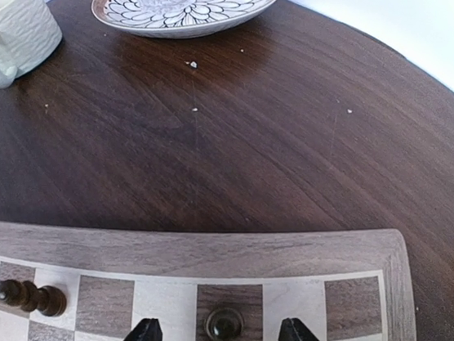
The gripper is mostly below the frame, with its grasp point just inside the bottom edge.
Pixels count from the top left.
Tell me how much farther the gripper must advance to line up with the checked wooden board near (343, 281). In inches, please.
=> 1 in or so.
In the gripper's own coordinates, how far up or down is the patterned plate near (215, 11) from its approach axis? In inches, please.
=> Move 6 in up.
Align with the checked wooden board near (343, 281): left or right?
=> Going by the photo, right.
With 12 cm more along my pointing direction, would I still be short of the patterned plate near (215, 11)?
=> yep
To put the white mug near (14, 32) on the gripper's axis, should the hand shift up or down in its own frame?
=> Go up.
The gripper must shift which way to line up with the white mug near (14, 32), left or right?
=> My answer: left.
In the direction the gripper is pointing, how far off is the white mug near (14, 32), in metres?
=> 0.18 m along the approach axis.
